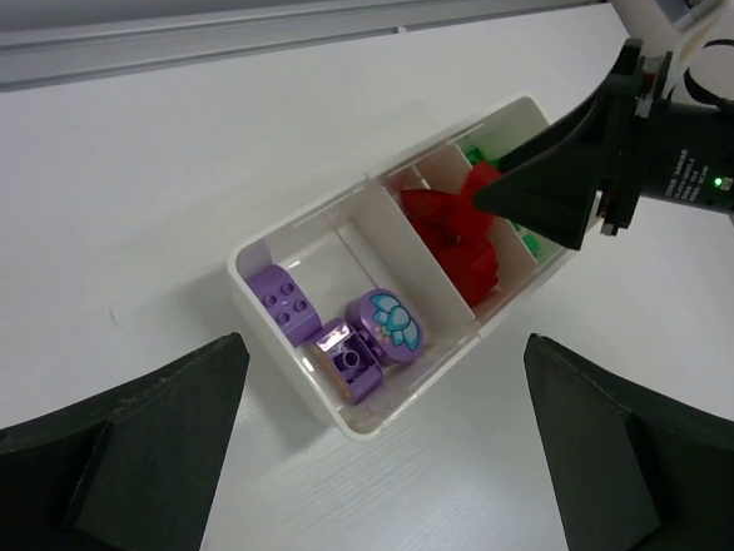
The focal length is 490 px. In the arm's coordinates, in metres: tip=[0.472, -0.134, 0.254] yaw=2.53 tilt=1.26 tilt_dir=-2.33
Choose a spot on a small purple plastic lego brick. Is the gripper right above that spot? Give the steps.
Small purple plastic lego brick: pixel (357, 372)
Going straight down, the gripper lands at: (259, 419)
Offset right in the image ≈ 0.070 m
Offset up in the image ≈ 0.037 m
Image right, in the arm's axes = (cos(yaw), sin(yaw)) = (cos(2.53), sin(2.53)) = (-0.819, 0.574)
Image up, in the arm's axes = (-sin(yaw), cos(yaw)) = (-0.574, -0.819)
Move = offset right × image right + offset up × image up = 0.070 × (-0.819, 0.574) + 0.037 × (-0.574, -0.819) = (-0.079, 0.010) m
New position = tip + move = (0.472, -0.134) + (-0.079, 0.010) = (0.393, -0.124) m
Distance to move = √((-0.079)² + 0.010²) = 0.080 m
Lined up (within 0.02 m)? 0.080 ≥ 0.02, so no
